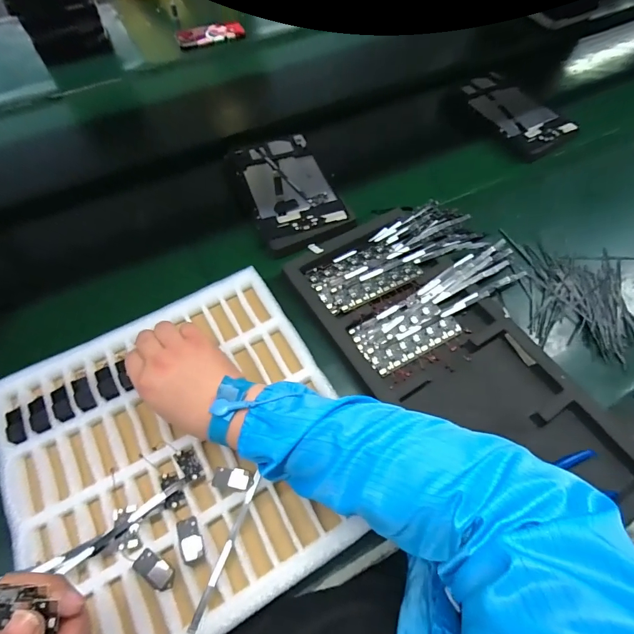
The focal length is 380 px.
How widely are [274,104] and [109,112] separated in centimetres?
66.1

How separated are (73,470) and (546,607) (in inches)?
17.16

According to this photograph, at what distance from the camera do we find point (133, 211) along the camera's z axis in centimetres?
124.3

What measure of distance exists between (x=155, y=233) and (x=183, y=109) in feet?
1.323

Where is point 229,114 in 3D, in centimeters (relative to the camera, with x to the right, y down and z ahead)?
(-31.2, -72.0, 136.5)

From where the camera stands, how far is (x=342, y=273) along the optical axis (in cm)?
56.1

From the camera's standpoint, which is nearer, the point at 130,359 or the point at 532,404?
the point at 130,359

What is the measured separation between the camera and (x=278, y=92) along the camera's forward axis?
1.446 m

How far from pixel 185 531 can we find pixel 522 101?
3.170 ft

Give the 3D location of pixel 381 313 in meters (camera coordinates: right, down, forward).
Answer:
(0.092, -0.005, 0.545)

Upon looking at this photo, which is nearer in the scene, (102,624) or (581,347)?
(102,624)

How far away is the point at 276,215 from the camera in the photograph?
63.8cm

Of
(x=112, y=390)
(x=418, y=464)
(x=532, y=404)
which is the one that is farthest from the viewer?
(x=532, y=404)

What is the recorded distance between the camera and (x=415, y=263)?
1.873ft

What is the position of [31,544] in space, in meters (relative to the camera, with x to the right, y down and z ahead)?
(-0.277, 0.221, 0.373)

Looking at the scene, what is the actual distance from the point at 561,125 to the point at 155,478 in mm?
915

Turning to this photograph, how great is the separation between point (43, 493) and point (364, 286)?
447 mm

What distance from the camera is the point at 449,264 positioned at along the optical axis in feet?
1.883

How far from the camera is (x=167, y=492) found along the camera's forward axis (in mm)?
382

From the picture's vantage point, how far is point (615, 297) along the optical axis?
1.881 feet

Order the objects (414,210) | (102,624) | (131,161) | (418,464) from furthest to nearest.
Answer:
(131,161), (414,210), (102,624), (418,464)

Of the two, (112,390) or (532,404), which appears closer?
(112,390)

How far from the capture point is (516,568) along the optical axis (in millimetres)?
215
